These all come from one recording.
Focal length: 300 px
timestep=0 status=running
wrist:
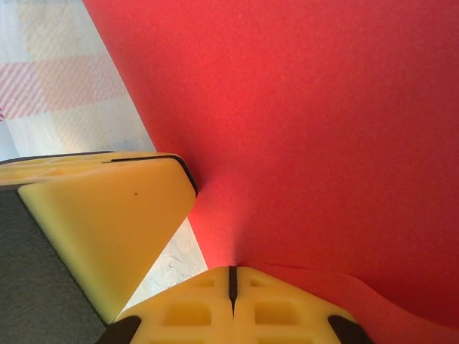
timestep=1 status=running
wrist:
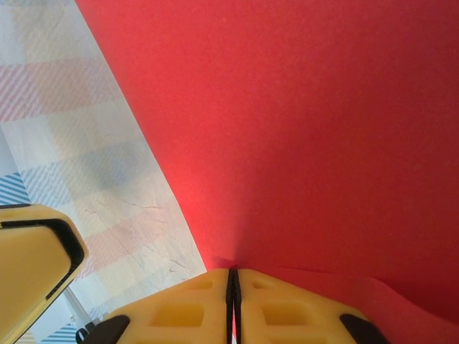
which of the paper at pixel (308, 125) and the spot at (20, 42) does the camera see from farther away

The spot at (20, 42).

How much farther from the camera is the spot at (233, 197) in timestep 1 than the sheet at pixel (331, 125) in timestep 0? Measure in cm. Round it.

3 centimetres.

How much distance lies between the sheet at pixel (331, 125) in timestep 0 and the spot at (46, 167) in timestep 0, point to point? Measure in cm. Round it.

Roughly 7 centimetres.

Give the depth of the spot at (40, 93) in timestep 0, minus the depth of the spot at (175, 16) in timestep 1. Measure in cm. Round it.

14 centimetres.

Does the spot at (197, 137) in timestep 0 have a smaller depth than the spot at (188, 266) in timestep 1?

Yes.

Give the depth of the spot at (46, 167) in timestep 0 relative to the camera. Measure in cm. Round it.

Roughly 8 centimetres.

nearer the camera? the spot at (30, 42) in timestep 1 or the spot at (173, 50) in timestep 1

The spot at (173, 50) in timestep 1.

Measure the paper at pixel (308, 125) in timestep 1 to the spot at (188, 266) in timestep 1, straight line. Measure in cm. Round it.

Roughly 9 centimetres.

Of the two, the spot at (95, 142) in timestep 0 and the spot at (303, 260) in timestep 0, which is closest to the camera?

The spot at (303, 260) in timestep 0.

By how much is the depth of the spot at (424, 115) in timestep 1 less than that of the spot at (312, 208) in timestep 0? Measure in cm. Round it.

2 centimetres.

